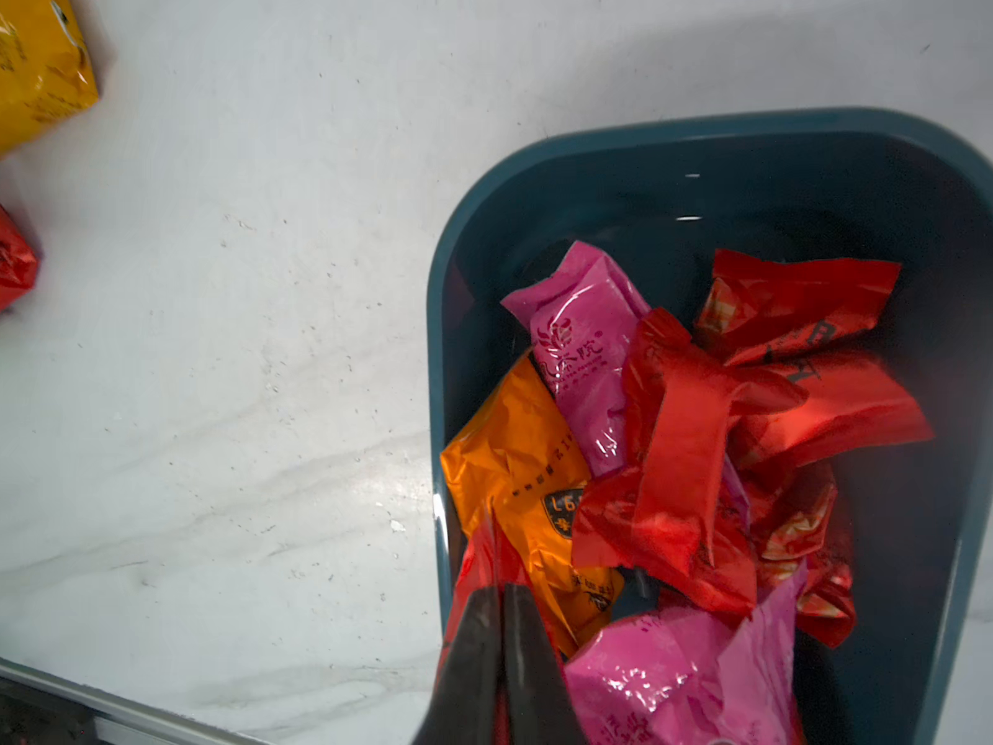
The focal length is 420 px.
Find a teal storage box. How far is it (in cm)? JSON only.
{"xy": [836, 182], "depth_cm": 13.0}
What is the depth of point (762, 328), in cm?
14.8
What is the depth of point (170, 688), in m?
0.31
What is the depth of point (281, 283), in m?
0.23
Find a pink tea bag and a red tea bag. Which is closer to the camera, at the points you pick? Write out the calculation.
Pink tea bag: pixel (671, 678), depth ≈ 12.7 cm
Red tea bag: pixel (779, 311), depth ≈ 14.8 cm
Compare the depths: 12.7 < 14.8
Closer: pink tea bag
